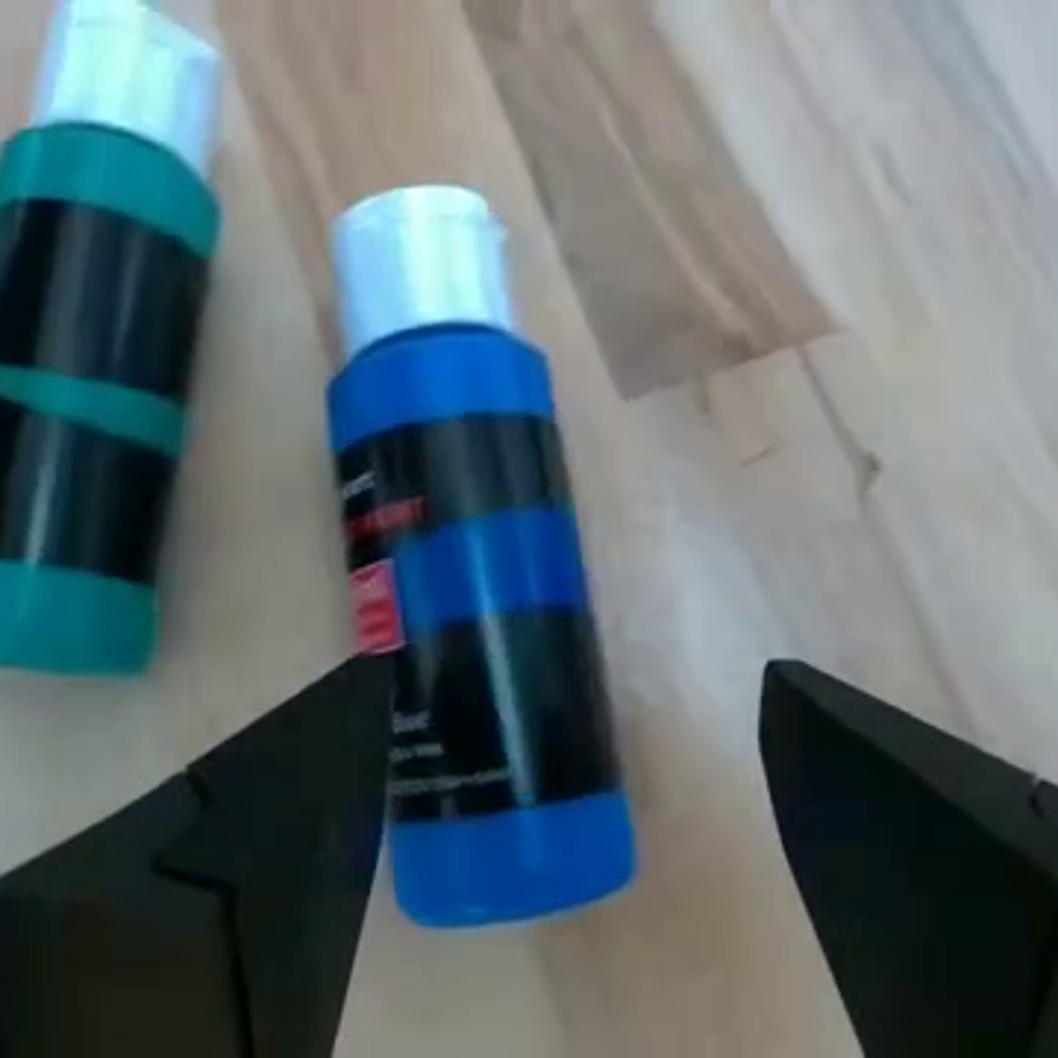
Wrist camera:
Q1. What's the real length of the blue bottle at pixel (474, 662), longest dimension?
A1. Approx. 9.9 cm

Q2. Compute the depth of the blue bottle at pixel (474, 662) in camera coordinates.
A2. Approx. 11.9 cm

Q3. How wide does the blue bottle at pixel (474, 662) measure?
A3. Approx. 3.1 cm

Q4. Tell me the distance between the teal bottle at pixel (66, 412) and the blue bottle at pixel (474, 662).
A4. Approx. 6.3 cm

